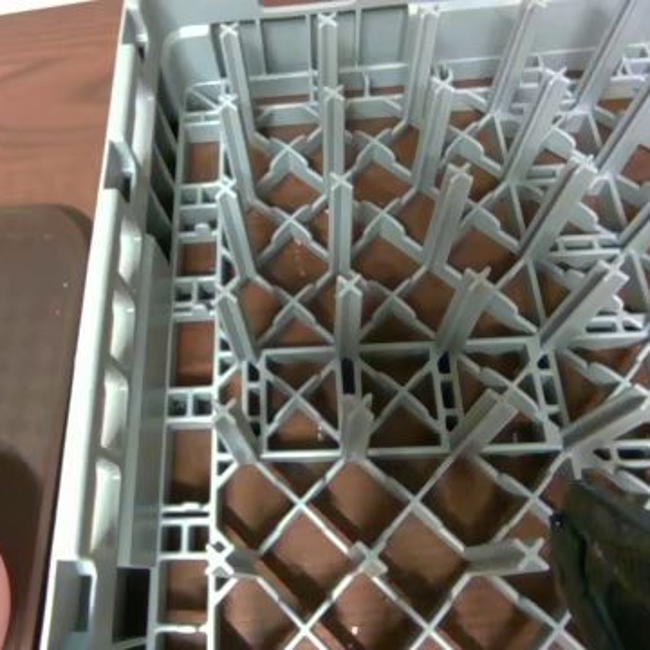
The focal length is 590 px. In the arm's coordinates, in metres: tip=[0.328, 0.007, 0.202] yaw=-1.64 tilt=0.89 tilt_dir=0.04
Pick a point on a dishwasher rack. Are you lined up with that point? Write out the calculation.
Dishwasher rack: pixel (408, 271)
Spot straight below the gripper: (312, 587)
Gap right in the image ≈ 0.060 m
Gap up in the image ≈ 0.167 m
Image right, in the arm's axes = (cos(yaw), sin(yaw)) = (cos(-1.64), sin(-1.64)) = (-0.069, -0.998)
Image up, in the arm's axes = (-sin(yaw), cos(yaw)) = (0.998, -0.069)
Move = gap right × image right + gap up × image up = 0.060 × (-0.069, -0.998) + 0.167 × (0.998, -0.069) = (0.163, -0.071) m
Goal = tip + move = (0.328, 0.007) + (0.163, -0.071) = (0.491, -0.064) m
Distance to move = √(0.163² + (-0.071)²) = 0.178 m
Lined up (within 0.02 m)? 0.178 ≥ 0.02, so no
